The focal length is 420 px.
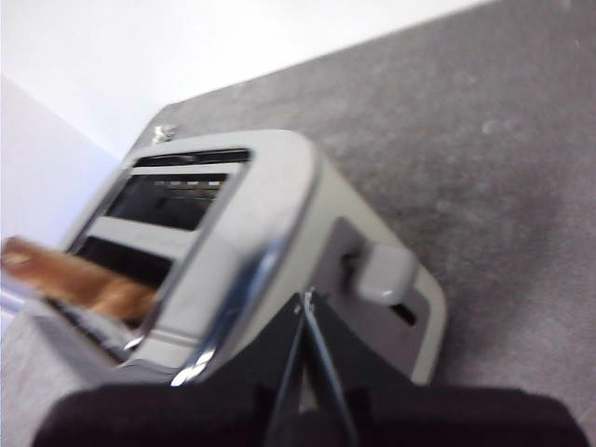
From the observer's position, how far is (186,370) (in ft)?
0.530

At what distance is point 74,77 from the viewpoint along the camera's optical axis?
3.302 ft

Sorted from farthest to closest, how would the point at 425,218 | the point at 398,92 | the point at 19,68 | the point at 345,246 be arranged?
the point at 19,68
the point at 398,92
the point at 425,218
the point at 345,246

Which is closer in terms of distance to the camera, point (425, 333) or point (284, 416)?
point (284, 416)

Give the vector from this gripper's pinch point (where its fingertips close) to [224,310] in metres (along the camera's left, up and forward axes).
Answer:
(0.033, -0.006, 0.044)

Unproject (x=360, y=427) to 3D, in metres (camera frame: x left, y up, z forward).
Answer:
(-0.008, -0.031, 0.064)

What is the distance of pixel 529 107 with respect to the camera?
14.08 inches

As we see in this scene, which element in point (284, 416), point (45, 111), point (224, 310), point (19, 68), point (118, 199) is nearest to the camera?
point (284, 416)

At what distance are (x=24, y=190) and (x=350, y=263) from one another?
1293mm

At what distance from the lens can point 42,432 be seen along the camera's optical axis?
53 mm

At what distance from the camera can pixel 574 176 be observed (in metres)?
0.301

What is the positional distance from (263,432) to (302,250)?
0.116 m

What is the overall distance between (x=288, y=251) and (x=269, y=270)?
0.012 meters

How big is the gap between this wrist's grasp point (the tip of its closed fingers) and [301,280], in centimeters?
5.8

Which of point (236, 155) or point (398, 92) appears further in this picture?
point (398, 92)

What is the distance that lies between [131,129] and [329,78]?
2.364 feet

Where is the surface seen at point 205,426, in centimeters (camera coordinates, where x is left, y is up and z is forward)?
(1.3, -2.6, 5.3)

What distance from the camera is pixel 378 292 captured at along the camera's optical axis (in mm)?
186

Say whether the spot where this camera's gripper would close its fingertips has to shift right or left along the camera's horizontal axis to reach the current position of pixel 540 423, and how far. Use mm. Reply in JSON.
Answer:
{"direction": "right", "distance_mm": 29}

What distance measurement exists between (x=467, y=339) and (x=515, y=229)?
0.088 m

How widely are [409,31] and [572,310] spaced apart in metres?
0.414

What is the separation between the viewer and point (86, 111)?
1133 mm

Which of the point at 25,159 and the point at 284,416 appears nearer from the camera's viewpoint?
the point at 284,416

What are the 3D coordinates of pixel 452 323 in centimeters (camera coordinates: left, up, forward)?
(-10.3, -7.2, 29.7)

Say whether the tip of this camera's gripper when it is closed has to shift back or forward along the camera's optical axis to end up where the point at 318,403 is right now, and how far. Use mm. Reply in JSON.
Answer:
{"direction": "back", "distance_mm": 18}

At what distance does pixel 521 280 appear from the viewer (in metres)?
0.284

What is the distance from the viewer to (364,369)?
85mm
